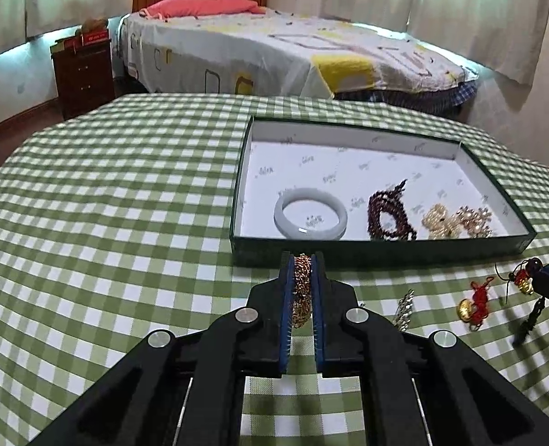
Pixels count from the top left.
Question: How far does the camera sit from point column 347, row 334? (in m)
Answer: 0.074 m

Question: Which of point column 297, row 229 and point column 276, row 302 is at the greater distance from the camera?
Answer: point column 297, row 229

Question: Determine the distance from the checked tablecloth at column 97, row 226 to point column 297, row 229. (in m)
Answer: 0.196 m

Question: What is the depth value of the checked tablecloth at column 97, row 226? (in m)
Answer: 0.239 m

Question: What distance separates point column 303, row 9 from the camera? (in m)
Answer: 1.980 m

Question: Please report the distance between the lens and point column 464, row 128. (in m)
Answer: 0.555 m

